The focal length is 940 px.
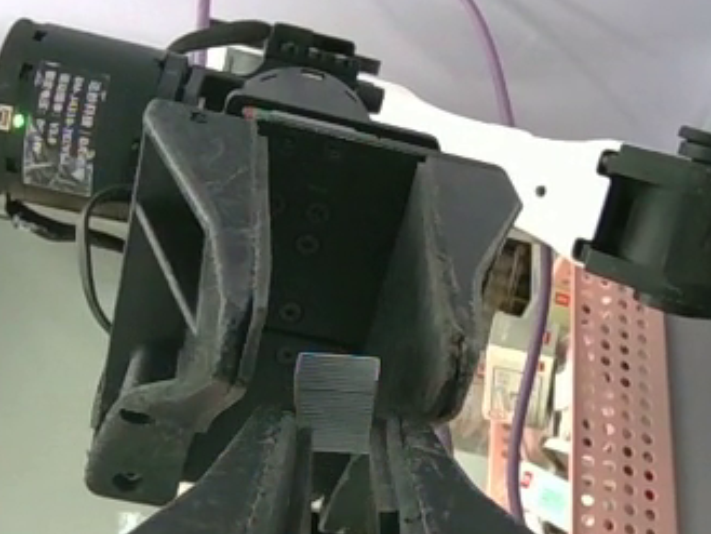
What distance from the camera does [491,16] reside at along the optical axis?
749mm

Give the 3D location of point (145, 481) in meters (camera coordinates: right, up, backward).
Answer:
(-0.051, -0.052, -0.226)

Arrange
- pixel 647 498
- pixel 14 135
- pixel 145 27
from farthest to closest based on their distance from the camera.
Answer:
pixel 145 27
pixel 647 498
pixel 14 135

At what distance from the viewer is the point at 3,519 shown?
314.7 centimetres

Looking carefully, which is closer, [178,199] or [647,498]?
[178,199]

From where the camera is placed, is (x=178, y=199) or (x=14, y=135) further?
(x=14, y=135)

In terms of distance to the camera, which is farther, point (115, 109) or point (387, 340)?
point (115, 109)

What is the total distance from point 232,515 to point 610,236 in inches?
16.17

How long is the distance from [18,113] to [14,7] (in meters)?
0.59

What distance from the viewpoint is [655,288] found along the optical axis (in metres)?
0.46

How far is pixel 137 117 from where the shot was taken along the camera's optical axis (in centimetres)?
27.8

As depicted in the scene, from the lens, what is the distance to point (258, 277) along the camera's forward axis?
5.53 inches

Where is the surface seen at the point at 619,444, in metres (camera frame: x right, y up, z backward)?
(0.191, -0.129, -0.674)

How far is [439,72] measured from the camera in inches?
31.09

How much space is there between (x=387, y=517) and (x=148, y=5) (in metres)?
0.74

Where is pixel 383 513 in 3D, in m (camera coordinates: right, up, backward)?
(0.003, -0.027, -0.100)

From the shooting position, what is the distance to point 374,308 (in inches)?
8.53

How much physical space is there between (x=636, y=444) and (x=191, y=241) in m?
0.56

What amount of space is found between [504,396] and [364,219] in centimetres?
58.9

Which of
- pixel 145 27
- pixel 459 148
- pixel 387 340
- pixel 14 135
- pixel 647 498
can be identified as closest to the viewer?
pixel 387 340

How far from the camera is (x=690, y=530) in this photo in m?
0.63

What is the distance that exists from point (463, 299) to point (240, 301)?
0.118 ft

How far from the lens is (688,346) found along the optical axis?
0.71 meters
